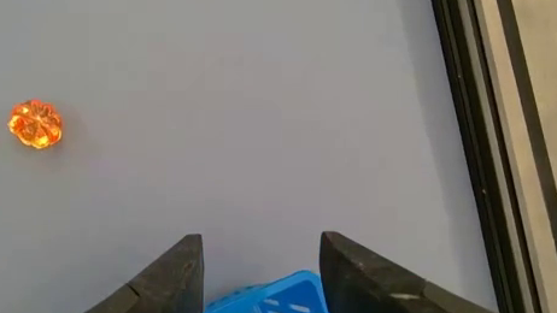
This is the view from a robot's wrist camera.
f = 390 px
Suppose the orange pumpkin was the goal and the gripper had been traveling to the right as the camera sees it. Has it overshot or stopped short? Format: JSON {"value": "overshot"}
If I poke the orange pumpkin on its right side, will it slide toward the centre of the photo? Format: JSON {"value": "no"}
